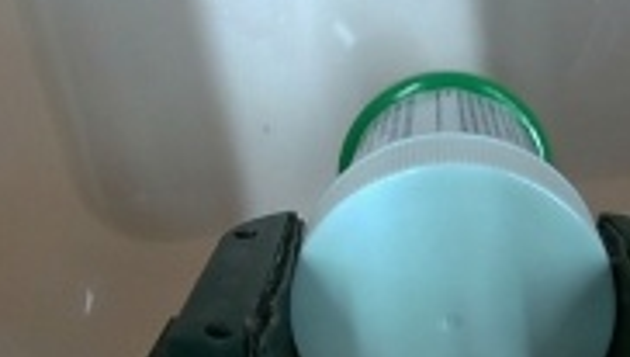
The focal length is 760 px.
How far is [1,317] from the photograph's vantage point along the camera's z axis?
0.18 m

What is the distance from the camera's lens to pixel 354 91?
0.539 feet

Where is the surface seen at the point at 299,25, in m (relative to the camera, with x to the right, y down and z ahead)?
(-0.003, -0.031, 0.159)

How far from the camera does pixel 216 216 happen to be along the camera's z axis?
0.17m

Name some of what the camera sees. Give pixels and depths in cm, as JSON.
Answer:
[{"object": "small bottle", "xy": [451, 292], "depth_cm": 7.5}]

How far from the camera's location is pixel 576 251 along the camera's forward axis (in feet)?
0.25

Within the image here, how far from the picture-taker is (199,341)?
6.9 cm

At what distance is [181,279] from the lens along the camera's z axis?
18.2 cm

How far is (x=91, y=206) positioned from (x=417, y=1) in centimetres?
8.5

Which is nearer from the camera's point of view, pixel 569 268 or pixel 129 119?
pixel 569 268

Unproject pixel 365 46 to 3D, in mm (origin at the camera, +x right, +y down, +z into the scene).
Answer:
(11, -28, 161)

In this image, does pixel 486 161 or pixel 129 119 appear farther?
pixel 129 119

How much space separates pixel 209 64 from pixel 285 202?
0.04 metres

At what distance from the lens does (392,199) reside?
74mm

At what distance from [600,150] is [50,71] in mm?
122

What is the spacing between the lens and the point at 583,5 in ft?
0.52

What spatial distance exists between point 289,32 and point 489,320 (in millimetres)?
98
